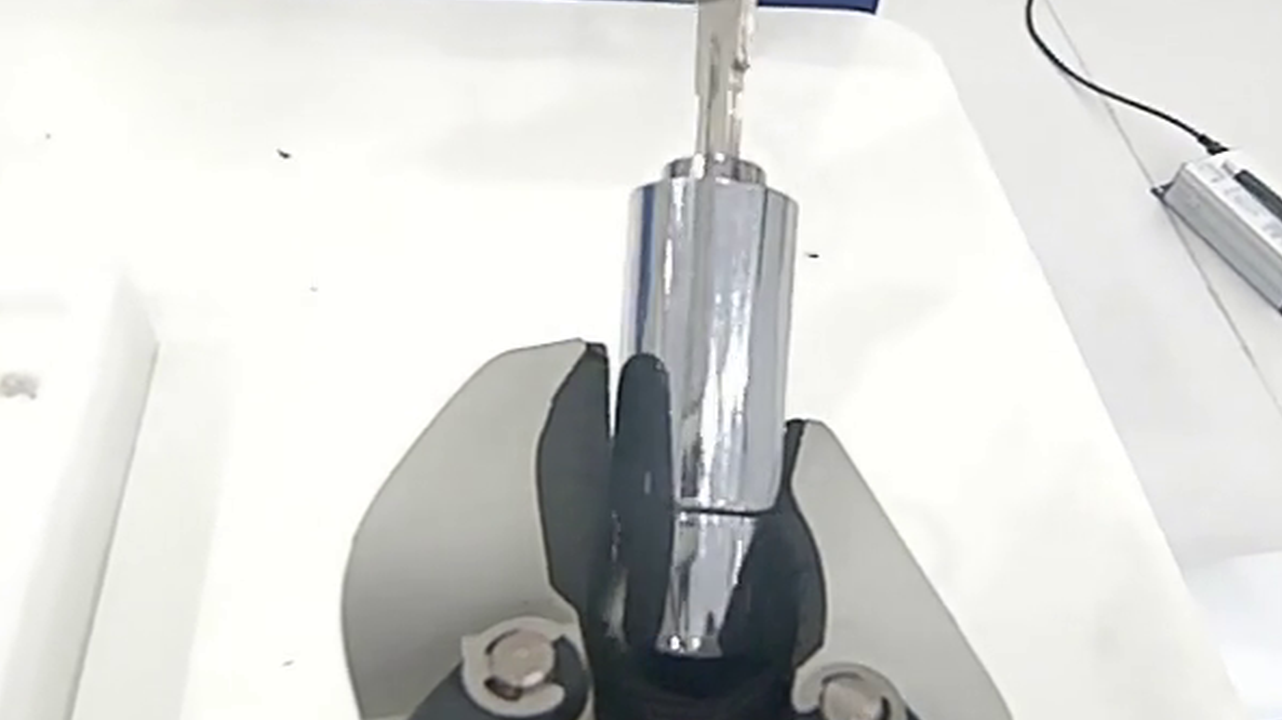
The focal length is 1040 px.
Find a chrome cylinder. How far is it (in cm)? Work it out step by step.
Position in the image: (708, 241)
Opposite edges: (692, 656), (715, 164)
Apparent size = √((715 − 692)² + (656 − 164)²) = 493 px
Actual size ≈ 5.2 cm
Depth = focal length × actual size / apparent size = 1040 × 5.2 / 493 = 11.0 cm
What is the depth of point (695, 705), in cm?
10.3
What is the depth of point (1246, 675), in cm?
69.3
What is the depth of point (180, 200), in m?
0.464
